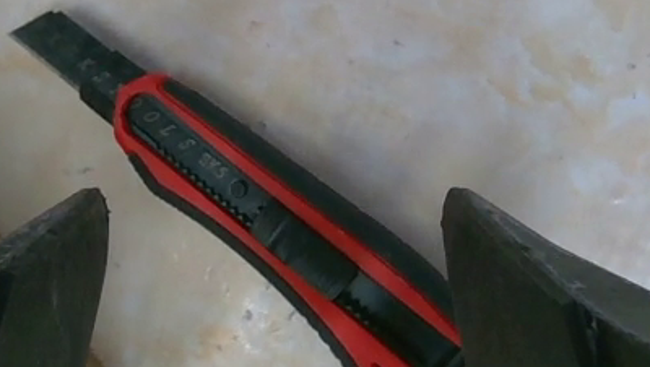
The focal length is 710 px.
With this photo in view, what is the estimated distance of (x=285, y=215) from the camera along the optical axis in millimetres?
205

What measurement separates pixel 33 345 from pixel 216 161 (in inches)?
4.49

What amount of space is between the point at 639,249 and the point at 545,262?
0.12m

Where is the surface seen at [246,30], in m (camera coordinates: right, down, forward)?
(-0.025, -0.049, 0.220)

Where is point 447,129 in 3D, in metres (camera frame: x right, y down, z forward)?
(0.036, -0.017, 0.211)

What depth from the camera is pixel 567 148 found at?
205 mm

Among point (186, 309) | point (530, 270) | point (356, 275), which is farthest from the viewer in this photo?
point (186, 309)

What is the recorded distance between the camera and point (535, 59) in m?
0.20

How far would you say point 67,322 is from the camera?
0.392 ft

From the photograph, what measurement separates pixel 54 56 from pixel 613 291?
186mm

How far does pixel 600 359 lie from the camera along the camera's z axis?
80 millimetres

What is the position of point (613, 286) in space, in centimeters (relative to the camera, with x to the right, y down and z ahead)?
(3.8, 1.3, 9.6)

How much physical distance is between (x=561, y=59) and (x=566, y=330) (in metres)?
0.13

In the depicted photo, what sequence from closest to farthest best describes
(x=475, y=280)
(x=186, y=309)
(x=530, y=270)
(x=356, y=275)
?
(x=530, y=270)
(x=475, y=280)
(x=356, y=275)
(x=186, y=309)

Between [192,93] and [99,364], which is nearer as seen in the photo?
[192,93]

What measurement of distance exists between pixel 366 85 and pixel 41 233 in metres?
0.12

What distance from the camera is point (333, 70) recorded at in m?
0.22

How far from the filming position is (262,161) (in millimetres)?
207

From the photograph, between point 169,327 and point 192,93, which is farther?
point 169,327

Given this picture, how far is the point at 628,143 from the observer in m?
0.20

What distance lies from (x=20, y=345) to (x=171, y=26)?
5.75 inches

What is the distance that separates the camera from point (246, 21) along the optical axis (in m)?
0.22
